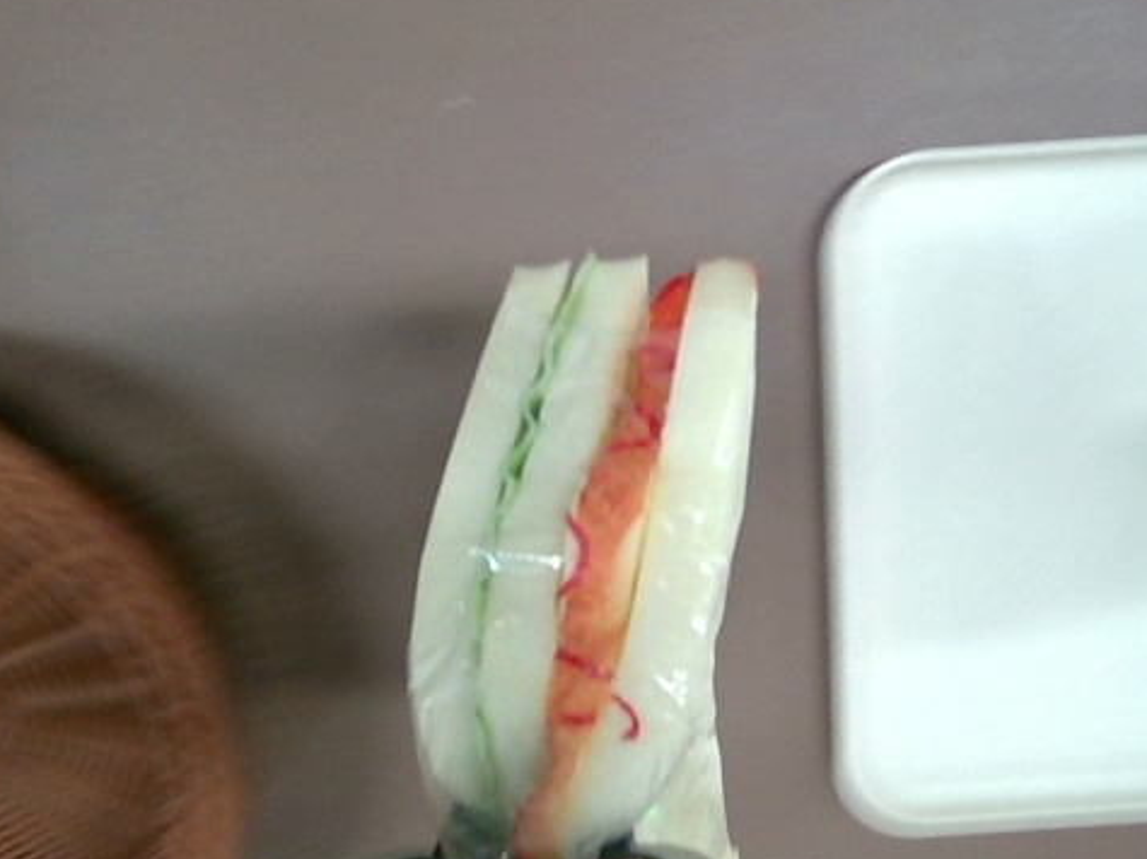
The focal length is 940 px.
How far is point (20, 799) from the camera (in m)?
0.377
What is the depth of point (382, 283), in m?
0.341
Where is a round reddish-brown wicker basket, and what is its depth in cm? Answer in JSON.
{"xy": [44, 693], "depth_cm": 36.3}
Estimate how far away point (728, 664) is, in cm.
37.7
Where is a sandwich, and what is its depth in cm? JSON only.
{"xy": [595, 546], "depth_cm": 14.5}
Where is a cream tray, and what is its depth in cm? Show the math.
Pixel: (1056, 573)
Edge pixels: (1129, 137), (1145, 820)
Apparent size = sqrt((1145 - 1129)^2 + (820 - 137)^2) = 683 px
True size ≈ 27.5 cm
Distance = focal length * true size / apparent size = 940 * 27.5 / 683 = 37.8 cm
